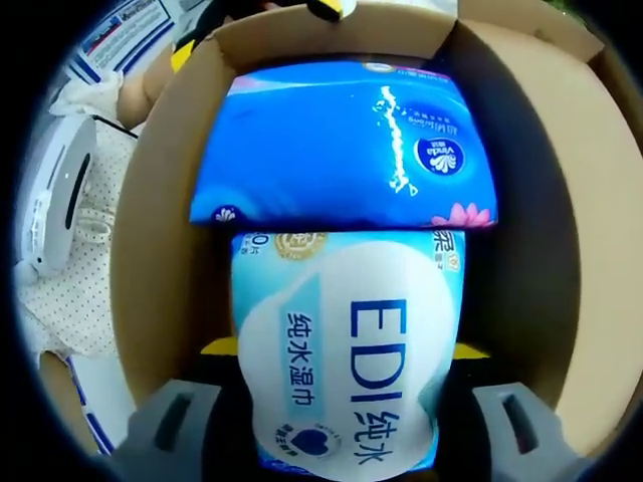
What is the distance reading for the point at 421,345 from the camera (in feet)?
0.207

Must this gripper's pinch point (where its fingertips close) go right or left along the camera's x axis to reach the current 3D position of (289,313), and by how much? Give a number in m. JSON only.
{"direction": "left", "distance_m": 0.027}

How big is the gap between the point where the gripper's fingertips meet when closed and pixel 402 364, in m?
0.068

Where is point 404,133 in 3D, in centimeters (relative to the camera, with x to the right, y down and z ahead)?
(2.6, -4.4, 7.3)

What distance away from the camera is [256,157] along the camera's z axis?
2.92 inches

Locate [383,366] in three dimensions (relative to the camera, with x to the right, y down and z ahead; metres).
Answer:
(0.015, 0.041, 0.062)

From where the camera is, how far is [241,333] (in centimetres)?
6.4

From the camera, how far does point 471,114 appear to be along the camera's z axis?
2.99 inches

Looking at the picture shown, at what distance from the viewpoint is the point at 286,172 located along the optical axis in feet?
0.239

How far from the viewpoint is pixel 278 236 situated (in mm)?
69

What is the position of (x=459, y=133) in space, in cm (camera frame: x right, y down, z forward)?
(5.4, -5.0, 7.3)

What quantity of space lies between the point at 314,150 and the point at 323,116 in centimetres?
1.7

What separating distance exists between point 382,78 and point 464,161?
0.056 metres

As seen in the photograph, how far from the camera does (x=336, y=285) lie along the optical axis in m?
0.066

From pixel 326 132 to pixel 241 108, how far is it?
0.047m

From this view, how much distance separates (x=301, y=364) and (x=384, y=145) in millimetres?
83

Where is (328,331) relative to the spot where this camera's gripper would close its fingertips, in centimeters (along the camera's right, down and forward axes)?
(-1.4, -2.7, -6.3)

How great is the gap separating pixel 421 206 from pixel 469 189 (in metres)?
0.024

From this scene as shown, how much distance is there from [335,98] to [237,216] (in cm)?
6.4

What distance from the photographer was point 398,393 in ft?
0.198

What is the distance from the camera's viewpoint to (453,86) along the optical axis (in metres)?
0.079
